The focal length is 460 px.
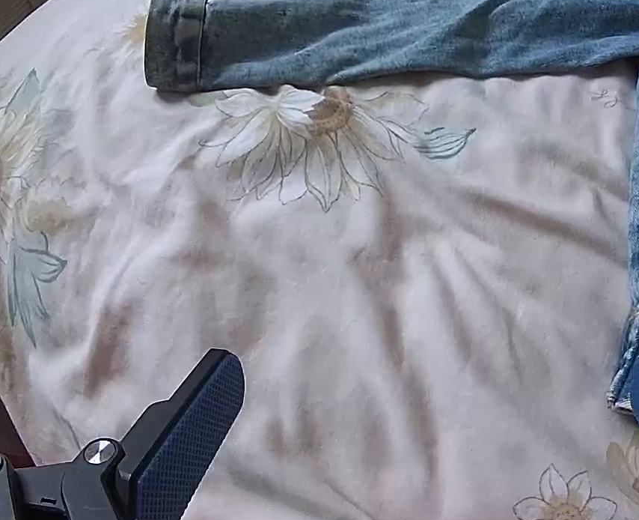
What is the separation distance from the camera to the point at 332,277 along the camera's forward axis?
0.650 feet

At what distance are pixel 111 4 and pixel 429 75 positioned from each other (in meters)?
0.33

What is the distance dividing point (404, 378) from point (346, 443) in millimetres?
34

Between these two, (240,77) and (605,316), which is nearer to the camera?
(605,316)

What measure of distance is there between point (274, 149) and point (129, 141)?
0.10 metres

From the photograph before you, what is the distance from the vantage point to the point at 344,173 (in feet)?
0.73

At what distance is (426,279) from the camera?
0.623 feet

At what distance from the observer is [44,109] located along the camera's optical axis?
29.6cm

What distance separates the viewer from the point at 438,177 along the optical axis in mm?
212

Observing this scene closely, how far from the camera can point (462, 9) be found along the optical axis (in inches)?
10.37

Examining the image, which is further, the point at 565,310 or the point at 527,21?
the point at 527,21

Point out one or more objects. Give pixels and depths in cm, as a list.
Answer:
- flowered bedspread (356, 239): 20.5 cm

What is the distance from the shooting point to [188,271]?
8.22 inches

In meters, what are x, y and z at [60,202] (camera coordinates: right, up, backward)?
(-0.162, 0.030, -0.250)

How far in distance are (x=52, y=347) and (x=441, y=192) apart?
21.8 cm

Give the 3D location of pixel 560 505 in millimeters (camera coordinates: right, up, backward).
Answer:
(80, -91, -133)

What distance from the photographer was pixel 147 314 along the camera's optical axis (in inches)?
8.02

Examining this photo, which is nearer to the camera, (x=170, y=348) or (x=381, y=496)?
(x=381, y=496)
